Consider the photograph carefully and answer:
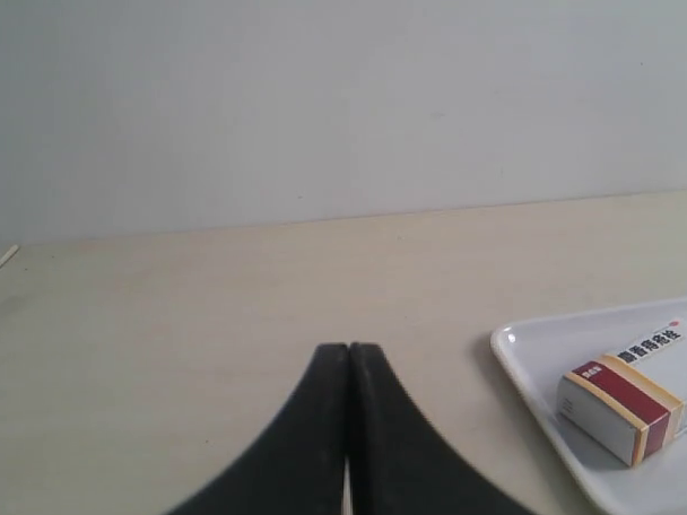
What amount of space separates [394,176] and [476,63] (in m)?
0.152

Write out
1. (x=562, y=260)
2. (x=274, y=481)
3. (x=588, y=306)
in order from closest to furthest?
1. (x=274, y=481)
2. (x=588, y=306)
3. (x=562, y=260)

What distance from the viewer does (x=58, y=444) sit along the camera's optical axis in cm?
39.2

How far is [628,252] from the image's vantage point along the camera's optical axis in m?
0.571

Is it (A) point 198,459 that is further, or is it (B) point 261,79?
(B) point 261,79

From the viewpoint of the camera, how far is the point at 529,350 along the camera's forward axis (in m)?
0.443

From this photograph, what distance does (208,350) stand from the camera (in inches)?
18.52

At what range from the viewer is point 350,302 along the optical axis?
0.522m

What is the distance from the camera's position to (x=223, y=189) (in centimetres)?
64.4

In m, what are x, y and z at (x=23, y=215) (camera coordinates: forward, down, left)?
(0.641, -0.049, 0.364)

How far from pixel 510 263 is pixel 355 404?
49.8 centimetres

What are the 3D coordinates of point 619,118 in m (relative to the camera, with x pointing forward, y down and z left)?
(0.639, -0.161, -0.319)

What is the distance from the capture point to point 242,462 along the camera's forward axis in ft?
0.243

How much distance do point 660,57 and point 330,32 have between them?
1.191 feet

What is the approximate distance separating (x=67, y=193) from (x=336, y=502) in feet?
2.140

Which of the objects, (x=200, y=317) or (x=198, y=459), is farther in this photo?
(x=200, y=317)

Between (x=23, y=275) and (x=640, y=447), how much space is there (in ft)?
1.958

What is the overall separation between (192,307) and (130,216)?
18.7 centimetres

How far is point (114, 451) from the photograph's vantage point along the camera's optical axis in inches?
15.03

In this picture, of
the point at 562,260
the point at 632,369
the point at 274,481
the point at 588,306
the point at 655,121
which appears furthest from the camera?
the point at 655,121

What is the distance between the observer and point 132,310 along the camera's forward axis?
53.4 centimetres

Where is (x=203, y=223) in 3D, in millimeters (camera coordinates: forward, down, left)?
(667, -41, 167)

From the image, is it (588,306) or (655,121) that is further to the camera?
(655,121)
